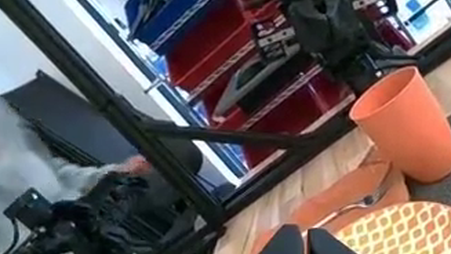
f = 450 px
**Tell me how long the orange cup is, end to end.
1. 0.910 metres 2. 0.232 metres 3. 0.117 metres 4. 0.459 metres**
3

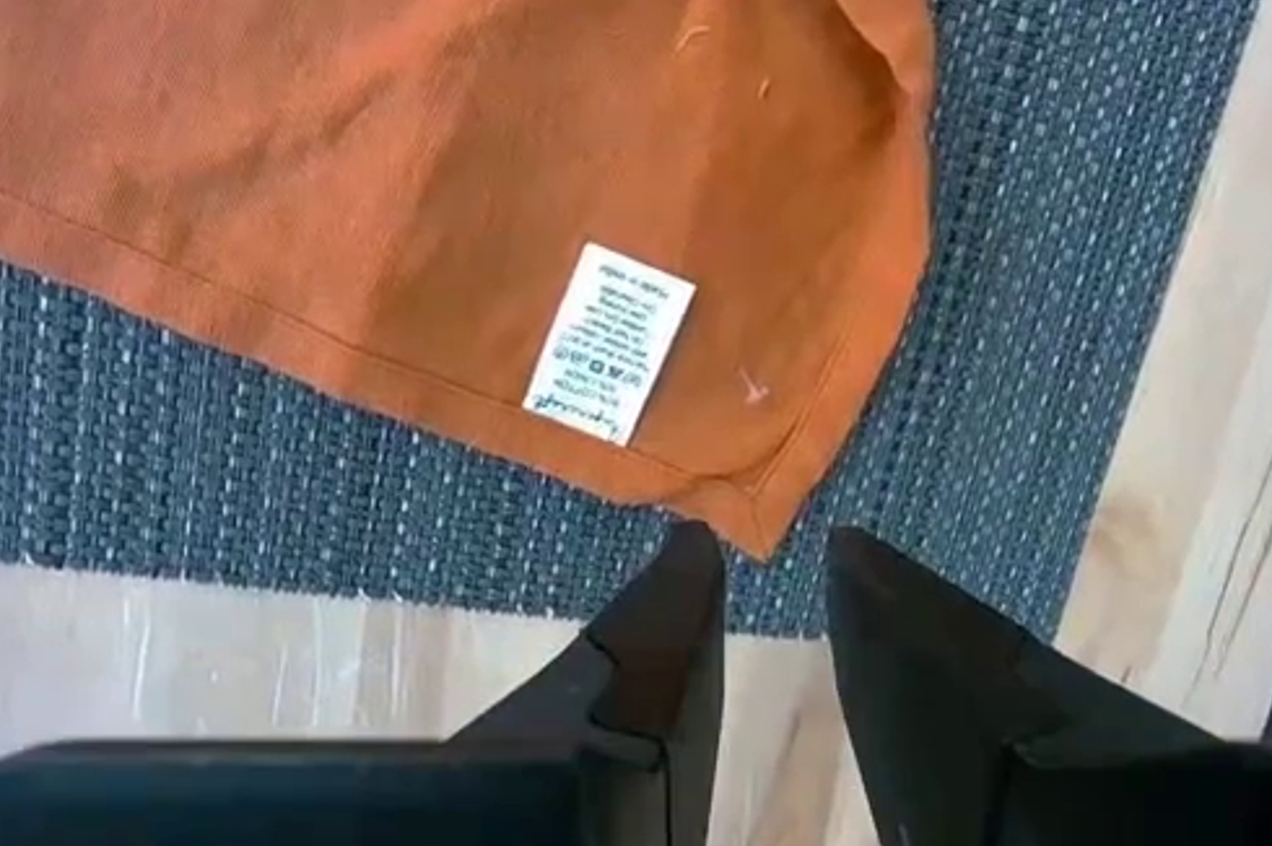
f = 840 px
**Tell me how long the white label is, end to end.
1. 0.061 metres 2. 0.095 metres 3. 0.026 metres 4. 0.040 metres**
4

